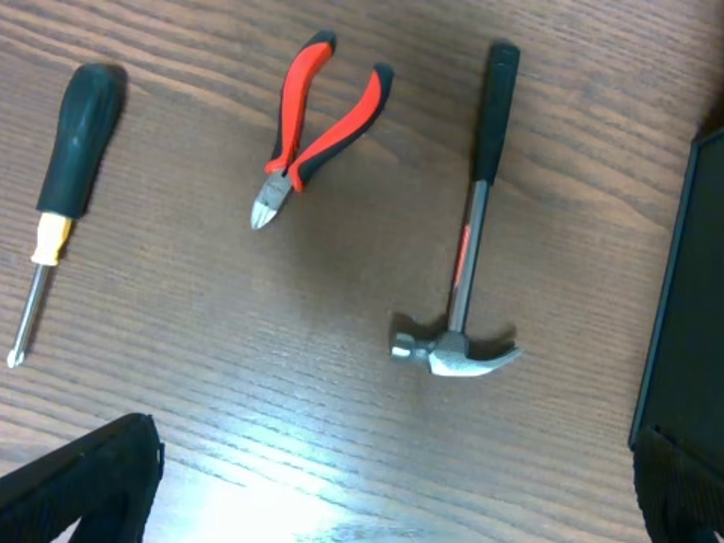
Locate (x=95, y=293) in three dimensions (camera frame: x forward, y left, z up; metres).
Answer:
(0.255, 0.133, -0.011)

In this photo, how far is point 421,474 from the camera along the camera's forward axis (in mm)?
250

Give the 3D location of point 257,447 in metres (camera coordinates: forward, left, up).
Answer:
(0.249, 0.052, -0.088)

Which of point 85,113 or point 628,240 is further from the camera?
point 628,240

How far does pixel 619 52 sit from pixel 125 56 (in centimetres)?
27.7

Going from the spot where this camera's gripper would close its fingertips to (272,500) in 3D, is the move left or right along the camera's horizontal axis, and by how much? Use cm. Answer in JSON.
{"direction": "left", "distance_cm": 5.1}

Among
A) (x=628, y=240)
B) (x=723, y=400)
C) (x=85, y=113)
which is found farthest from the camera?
(x=628, y=240)

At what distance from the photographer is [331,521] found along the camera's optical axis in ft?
0.809

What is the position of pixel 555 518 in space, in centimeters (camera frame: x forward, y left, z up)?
(24.9, -10.2, -13.0)

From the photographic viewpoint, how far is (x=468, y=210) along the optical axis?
0.259 m

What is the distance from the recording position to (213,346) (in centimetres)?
25.4

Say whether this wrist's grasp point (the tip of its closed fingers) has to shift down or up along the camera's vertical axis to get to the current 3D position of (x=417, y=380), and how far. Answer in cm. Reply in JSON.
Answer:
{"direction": "down", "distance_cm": 2.3}

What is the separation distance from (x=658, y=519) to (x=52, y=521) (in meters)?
0.097

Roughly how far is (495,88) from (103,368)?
249mm

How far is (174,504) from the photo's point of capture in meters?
0.246

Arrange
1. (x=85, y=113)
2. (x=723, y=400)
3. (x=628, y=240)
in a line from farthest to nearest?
(x=628, y=240)
(x=85, y=113)
(x=723, y=400)

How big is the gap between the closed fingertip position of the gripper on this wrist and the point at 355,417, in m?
0.162

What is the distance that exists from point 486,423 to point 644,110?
201 mm

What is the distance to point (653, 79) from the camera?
0.903 ft

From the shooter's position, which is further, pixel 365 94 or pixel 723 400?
pixel 365 94

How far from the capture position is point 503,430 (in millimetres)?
253

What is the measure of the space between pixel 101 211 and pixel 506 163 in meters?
0.214

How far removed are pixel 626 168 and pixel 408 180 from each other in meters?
0.127

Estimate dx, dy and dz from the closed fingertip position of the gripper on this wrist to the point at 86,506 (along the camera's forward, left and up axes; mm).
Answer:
(-17, 49, -2)

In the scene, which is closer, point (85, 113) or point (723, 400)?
point (723, 400)

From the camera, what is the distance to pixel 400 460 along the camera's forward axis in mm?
250

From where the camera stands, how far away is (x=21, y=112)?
264mm
